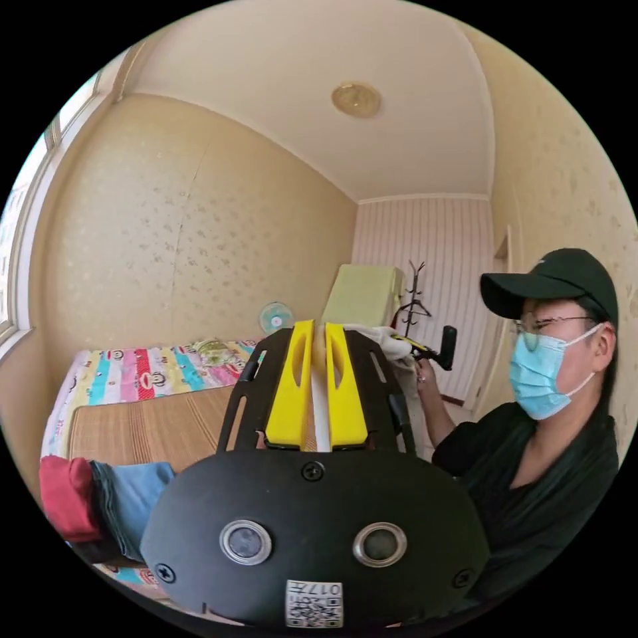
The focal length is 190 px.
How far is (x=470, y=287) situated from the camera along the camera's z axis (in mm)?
2084

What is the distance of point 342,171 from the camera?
7.462ft

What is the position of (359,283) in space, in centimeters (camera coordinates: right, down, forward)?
(57.6, -62.6, 273.3)

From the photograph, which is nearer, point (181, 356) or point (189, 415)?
point (189, 415)

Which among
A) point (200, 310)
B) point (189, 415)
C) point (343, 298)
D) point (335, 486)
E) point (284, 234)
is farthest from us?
point (343, 298)

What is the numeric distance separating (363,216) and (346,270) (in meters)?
1.13

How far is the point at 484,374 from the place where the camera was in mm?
2006

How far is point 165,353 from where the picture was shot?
1.27 m

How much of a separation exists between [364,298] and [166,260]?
8.034ft

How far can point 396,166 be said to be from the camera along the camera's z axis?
1902 mm

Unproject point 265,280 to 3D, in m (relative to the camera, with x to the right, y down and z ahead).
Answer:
(-0.659, -0.523, 2.113)

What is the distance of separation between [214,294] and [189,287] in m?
0.27

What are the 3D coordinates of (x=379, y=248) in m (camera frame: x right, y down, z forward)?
(0.952, -1.258, 2.862)

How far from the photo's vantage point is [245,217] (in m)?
1.75

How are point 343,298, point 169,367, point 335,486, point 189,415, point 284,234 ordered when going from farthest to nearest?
point 343,298, point 284,234, point 169,367, point 189,415, point 335,486

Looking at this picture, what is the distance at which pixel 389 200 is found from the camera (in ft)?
8.81

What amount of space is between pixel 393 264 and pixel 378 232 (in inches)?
25.21

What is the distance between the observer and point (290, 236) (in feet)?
7.33

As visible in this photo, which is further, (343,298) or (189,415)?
(343,298)

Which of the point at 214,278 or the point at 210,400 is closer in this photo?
the point at 210,400

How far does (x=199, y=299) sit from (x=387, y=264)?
2641 mm

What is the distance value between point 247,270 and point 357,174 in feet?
7.22

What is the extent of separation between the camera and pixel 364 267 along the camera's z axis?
2743 mm
